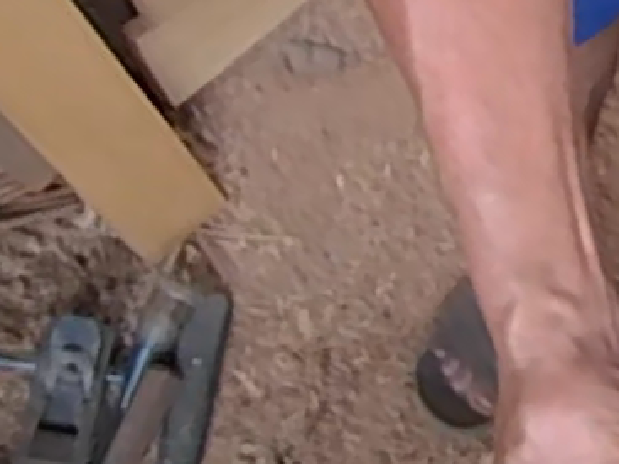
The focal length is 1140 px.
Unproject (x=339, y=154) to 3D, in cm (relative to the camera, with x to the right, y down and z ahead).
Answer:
(3.6, -8.4, 125.8)

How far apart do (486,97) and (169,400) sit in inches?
30.36

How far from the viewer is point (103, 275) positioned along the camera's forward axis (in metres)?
1.249

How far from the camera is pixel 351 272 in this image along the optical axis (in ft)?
3.958

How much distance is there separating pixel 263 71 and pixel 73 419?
423mm

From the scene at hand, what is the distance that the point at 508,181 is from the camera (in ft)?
1.286

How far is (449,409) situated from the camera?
3.704 feet

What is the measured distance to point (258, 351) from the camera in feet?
3.840

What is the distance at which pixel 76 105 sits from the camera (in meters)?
1.135

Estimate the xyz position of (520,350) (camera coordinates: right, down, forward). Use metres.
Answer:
(0.074, 0.042, 0.396)

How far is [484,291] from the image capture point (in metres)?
0.399

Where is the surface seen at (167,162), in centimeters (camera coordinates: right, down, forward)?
(-14.2, -7.1, 123.7)

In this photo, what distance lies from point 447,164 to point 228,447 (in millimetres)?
770

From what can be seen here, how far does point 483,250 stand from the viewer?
0.397 metres

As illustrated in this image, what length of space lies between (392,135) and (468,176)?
2.868 feet

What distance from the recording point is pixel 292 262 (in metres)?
1.213
